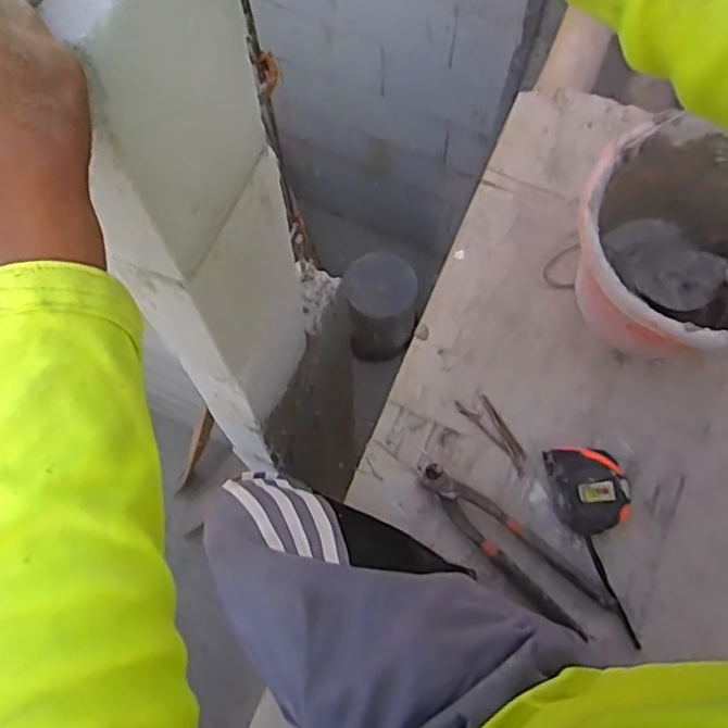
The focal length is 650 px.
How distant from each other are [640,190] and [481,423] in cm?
34.6

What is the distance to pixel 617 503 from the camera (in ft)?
2.096

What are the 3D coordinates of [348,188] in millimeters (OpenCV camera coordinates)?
(-65, -728, 2703)

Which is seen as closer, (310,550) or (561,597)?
(310,550)

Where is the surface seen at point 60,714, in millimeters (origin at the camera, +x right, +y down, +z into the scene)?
(-91, 105, 196)

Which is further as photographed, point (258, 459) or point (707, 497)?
point (258, 459)

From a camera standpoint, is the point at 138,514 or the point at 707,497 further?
the point at 707,497

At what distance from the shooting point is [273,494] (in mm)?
616

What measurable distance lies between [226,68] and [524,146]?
0.499m

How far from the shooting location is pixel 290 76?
2.267m

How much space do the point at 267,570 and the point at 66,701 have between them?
1.237 feet

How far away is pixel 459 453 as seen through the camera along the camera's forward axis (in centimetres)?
69.1

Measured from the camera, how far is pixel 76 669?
0.664 feet

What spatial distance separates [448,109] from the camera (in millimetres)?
2014

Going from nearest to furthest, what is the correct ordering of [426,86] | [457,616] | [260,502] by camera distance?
[457,616], [260,502], [426,86]

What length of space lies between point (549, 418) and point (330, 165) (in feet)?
7.066

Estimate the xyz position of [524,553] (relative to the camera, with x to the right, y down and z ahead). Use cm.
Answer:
(16.0, 18.9, 65.1)

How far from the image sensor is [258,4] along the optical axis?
1.943 metres

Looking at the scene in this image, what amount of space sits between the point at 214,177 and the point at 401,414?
1.157 ft

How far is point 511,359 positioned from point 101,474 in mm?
552

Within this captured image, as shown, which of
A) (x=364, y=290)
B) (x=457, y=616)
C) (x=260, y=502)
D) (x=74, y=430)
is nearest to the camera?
(x=74, y=430)

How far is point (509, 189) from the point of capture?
2.572ft

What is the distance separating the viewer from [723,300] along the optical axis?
0.696 m
